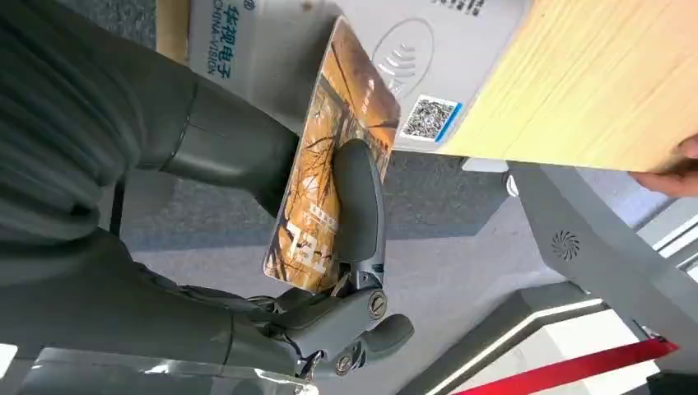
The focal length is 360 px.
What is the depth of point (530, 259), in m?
2.55
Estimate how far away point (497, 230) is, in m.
2.05
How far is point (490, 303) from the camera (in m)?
2.96
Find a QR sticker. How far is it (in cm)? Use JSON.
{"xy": [435, 111], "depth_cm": 16.5}
